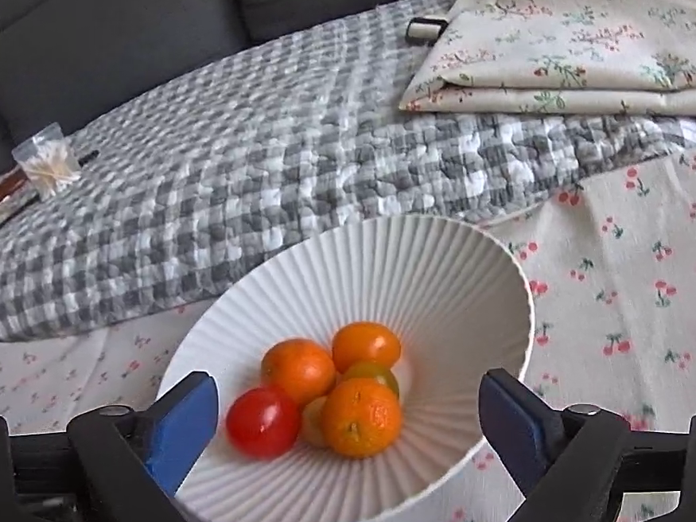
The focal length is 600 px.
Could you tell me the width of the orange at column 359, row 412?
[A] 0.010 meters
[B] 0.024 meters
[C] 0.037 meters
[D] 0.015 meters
C
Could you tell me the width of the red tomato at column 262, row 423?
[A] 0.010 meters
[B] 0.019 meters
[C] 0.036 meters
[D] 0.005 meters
C
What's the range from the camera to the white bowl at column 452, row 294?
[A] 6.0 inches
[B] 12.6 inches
B
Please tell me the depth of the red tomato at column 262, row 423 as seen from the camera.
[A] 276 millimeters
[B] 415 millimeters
A
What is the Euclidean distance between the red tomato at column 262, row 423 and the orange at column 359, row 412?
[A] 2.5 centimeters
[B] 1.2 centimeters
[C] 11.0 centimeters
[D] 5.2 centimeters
D
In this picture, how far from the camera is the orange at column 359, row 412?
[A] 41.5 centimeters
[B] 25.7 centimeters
B
